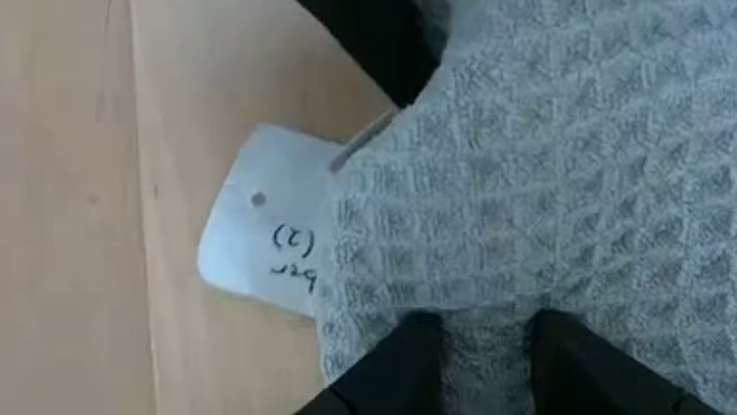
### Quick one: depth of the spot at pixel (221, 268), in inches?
4.8 inches

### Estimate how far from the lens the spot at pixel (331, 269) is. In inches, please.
4.1 inches

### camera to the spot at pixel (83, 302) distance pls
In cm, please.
12.5 centimeters

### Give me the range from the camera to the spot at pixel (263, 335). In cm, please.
11.9 centimeters

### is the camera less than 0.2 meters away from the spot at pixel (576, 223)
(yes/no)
yes

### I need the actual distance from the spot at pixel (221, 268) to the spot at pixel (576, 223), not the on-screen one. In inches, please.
2.6 inches

